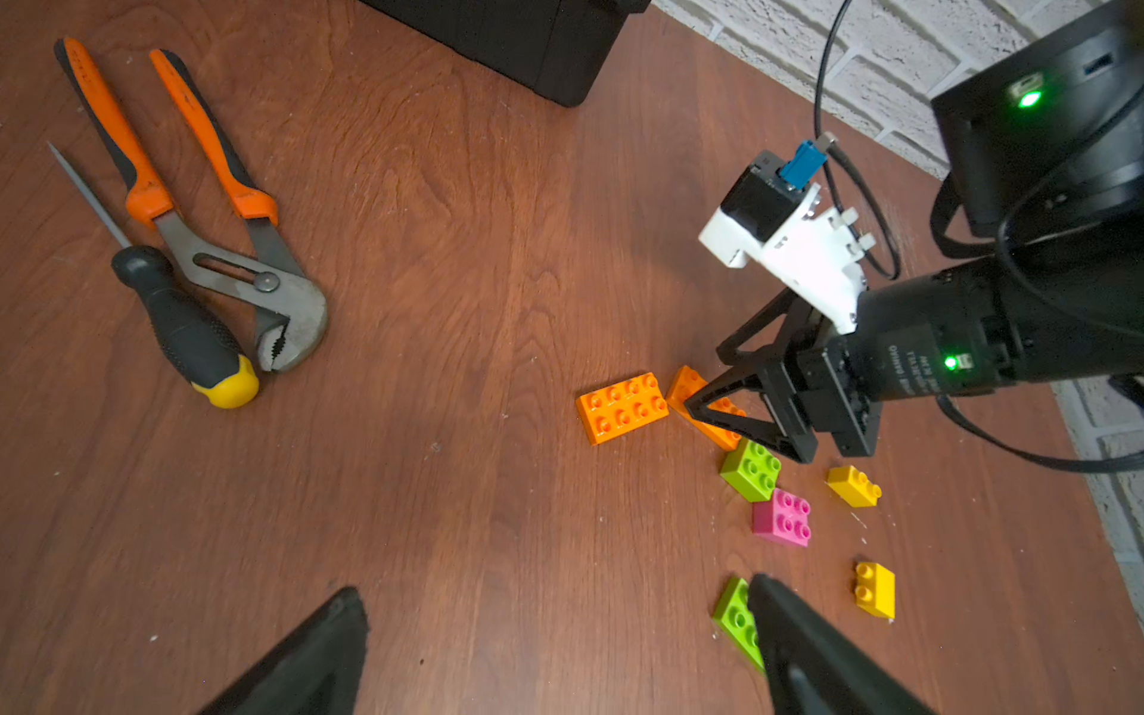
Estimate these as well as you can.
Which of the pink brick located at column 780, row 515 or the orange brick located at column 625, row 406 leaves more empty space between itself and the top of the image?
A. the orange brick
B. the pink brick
B. the pink brick
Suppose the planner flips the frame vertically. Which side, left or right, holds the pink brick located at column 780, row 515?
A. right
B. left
A. right
